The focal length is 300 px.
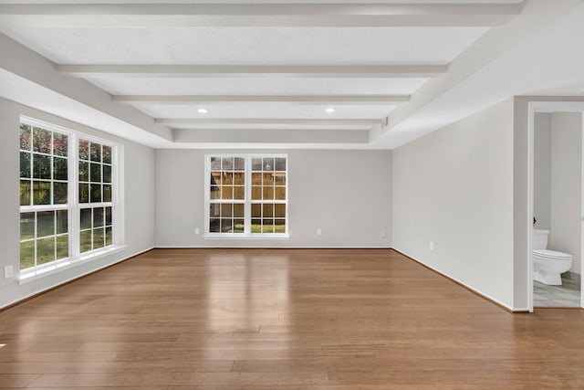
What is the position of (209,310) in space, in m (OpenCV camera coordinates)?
(-0.85, 1.20, 3.12)

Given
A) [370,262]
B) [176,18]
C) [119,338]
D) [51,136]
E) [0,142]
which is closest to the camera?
[176,18]

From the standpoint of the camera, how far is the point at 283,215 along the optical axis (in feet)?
22.4

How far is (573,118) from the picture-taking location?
4352 millimetres

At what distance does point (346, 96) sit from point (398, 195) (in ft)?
10.6

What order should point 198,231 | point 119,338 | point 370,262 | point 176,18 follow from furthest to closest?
point 198,231 → point 370,262 → point 119,338 → point 176,18

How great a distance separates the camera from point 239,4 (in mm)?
1894

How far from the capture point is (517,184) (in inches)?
121

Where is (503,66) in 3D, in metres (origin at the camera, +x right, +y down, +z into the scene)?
(1.58, -0.96, 2.27)

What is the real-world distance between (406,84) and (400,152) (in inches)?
117

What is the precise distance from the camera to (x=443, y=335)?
2.59m

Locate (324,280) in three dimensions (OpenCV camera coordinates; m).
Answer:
(0.45, 1.20, 4.23)

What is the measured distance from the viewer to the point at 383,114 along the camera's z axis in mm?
4633

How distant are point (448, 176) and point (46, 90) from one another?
4.84 metres

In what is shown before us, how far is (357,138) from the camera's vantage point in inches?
231

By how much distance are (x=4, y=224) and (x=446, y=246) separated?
5.39 meters

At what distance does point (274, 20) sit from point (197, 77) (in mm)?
1254

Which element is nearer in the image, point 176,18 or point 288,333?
point 176,18

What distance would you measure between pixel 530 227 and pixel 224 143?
4.84m

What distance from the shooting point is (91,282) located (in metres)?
4.12

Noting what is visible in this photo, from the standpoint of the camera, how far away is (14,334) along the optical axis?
2602mm

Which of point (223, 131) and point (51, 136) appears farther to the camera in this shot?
point (223, 131)

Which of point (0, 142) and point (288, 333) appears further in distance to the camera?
point (0, 142)
